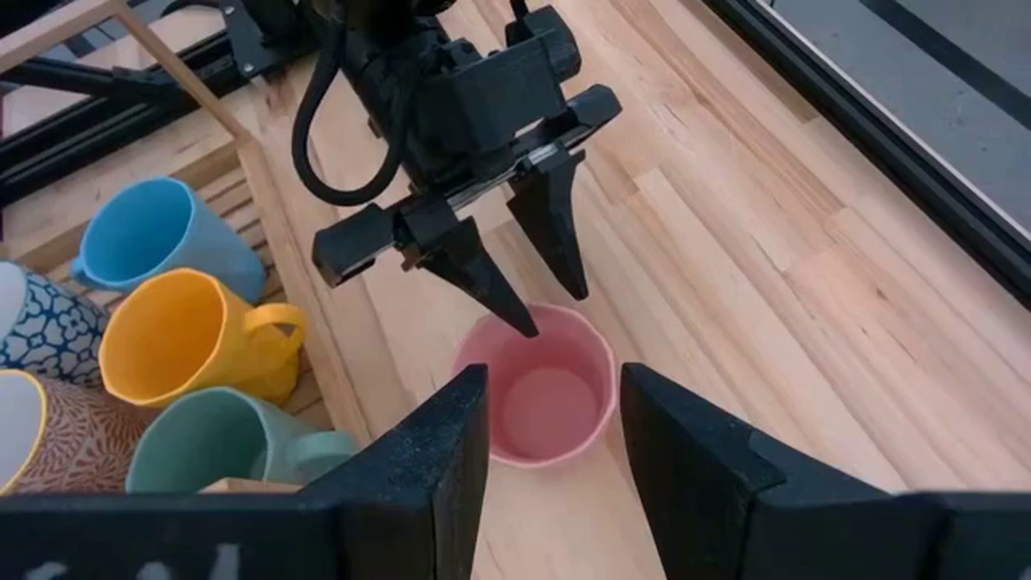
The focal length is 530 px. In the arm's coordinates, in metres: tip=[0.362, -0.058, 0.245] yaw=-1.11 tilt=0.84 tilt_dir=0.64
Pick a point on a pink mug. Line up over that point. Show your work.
Pink mug: pixel (540, 390)
Where the gripper would land: (611, 499)
Offset right in the picture ≈ -0.041 m
Offset up in the picture ≈ 0.068 m
Picture right, in the arm's axes = (cos(yaw), sin(yaw)) = (cos(-1.11), sin(-1.11)) = (0.445, -0.896)
Picture up, in the arm's axes = (-sin(yaw), cos(yaw)) = (0.896, 0.445)
Move = offset right · picture right + offset up · picture up = -0.041 · (0.445, -0.896) + 0.068 · (0.896, 0.445) = (0.043, 0.067) m
Target = tip + move = (0.362, -0.058) + (0.043, 0.067) = (0.405, 0.009) m
Length of the move = √(0.043² + 0.067²) = 0.080 m
Lined up before the move (within 0.02 m)? 0.080 ≥ 0.02, so no
